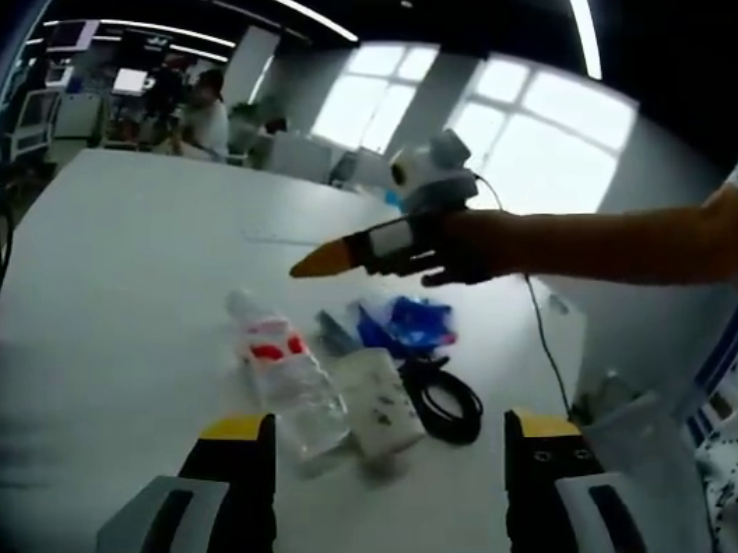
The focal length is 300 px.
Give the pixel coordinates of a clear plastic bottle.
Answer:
(281,386)

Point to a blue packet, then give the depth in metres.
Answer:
[403, 323], 0.400 metres

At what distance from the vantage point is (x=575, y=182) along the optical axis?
2005 millimetres

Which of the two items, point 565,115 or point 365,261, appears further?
point 565,115

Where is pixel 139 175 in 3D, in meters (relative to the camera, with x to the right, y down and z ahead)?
(-0.552, -0.249, 0.521)

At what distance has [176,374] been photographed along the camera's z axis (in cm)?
20.5

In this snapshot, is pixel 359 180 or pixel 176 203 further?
pixel 359 180

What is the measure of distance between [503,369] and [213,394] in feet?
1.490

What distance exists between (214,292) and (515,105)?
3075mm

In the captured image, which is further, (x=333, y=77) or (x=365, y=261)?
(x=333, y=77)

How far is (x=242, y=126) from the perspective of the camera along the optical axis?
2534 mm

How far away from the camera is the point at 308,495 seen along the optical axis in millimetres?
168

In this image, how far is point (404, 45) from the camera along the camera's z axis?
310.4 cm

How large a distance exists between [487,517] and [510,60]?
11.666 feet

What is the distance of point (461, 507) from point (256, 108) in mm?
3775

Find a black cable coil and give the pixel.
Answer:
(445, 404)

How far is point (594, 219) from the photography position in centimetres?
24.1

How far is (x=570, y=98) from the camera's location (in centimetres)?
192.7

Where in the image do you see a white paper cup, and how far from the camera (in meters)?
[375, 407], 0.207 meters

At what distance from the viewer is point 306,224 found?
683mm

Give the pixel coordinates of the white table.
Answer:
(116, 267)

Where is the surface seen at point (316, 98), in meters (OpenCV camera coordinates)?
(-0.881, -2.921, 4.184)
